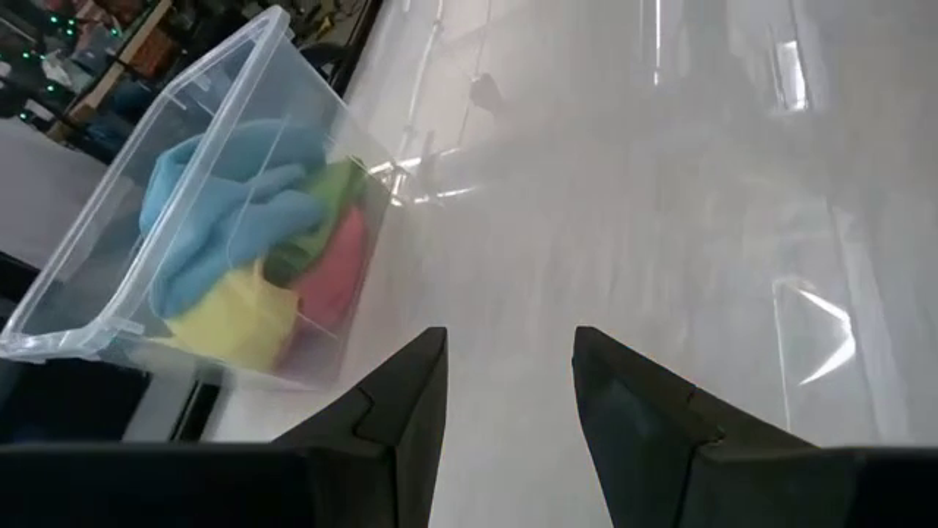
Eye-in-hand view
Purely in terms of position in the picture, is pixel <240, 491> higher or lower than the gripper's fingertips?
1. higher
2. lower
2
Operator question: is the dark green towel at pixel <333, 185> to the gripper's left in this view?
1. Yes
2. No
1
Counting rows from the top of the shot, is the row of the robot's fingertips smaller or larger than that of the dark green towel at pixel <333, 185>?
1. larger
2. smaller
1
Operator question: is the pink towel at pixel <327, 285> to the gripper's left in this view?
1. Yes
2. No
1
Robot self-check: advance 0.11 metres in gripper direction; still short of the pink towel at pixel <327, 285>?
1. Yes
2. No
1
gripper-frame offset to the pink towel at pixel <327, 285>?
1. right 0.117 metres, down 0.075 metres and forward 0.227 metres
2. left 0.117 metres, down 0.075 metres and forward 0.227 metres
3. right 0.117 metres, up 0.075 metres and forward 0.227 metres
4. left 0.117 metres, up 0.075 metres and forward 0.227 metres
2
